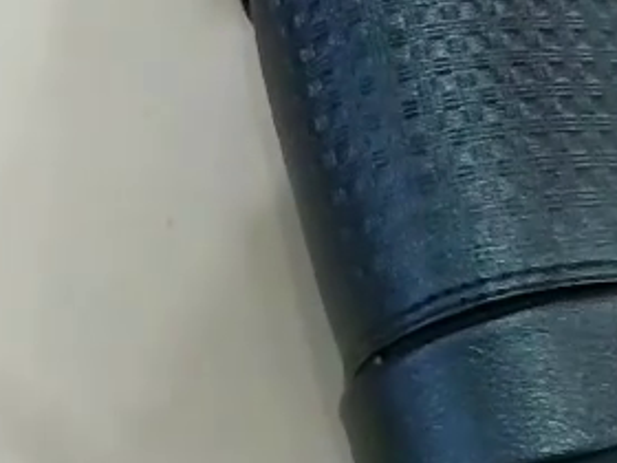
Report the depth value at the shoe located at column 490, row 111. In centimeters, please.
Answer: 11.0 cm.
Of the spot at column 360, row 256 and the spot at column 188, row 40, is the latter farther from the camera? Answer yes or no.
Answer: Yes.
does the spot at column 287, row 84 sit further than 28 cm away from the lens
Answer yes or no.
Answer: No.
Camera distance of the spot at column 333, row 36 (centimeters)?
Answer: 12.1 cm.
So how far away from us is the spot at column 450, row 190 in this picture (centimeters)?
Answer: 11.0 cm.
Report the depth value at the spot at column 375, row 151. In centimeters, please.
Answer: 11.6 cm.
